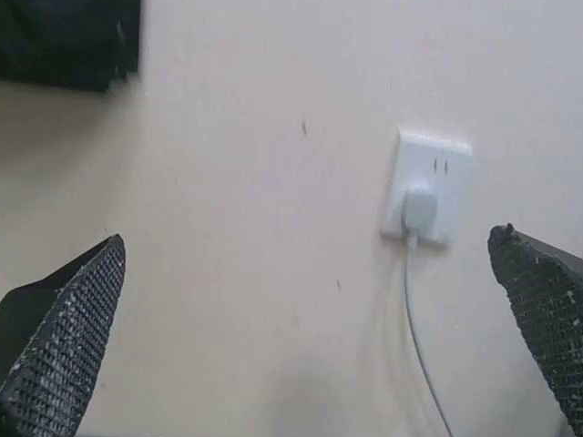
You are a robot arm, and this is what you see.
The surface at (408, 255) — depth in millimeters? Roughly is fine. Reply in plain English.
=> Depth: 565 millimetres.
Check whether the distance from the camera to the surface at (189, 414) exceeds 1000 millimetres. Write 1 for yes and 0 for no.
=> 0
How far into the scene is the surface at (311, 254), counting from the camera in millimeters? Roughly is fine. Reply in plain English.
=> Its depth is about 544 millimetres.
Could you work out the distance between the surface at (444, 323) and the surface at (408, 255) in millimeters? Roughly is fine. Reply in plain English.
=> My estimate is 101 millimetres.
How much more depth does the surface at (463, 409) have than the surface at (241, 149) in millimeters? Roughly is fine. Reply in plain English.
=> I'd say 154 millimetres.
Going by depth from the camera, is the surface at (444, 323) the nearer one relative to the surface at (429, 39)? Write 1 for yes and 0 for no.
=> 0
